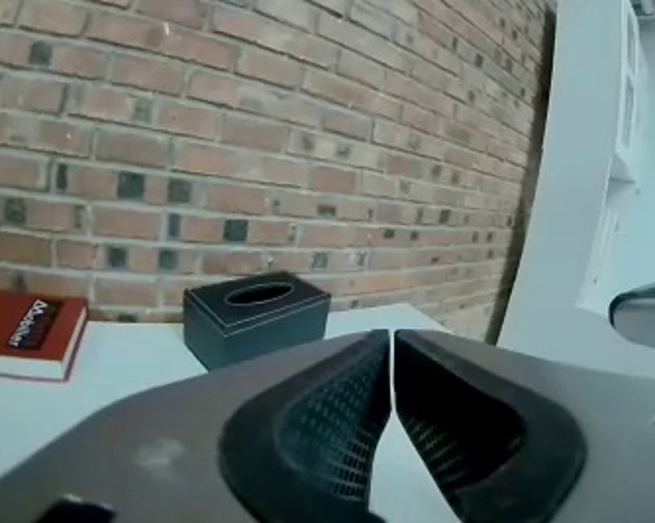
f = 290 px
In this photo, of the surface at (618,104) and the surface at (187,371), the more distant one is the surface at (618,104).
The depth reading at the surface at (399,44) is 52cm.
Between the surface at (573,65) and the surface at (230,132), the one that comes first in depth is the surface at (230,132).
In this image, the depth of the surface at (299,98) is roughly 48cm.
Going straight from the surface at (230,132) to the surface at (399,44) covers 41cm.
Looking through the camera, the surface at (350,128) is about 55cm away.
